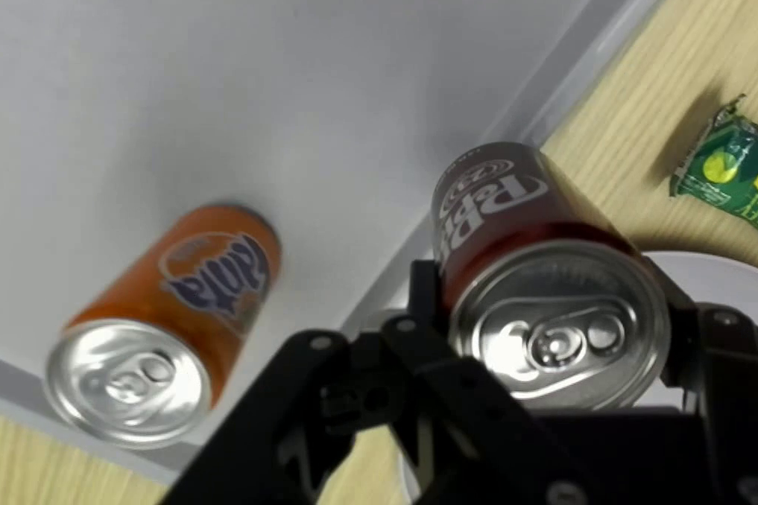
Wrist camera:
The physical width of the Fanta can at pixel (203, 282) comes out to 6 centimeters.
End to end, the Fanta can at pixel (203, 282) spans about 11 centimeters.
Between the Dr Pepper can at pixel (497, 200) and the Fanta can at pixel (203, 282), the one closer to the camera is the Dr Pepper can.
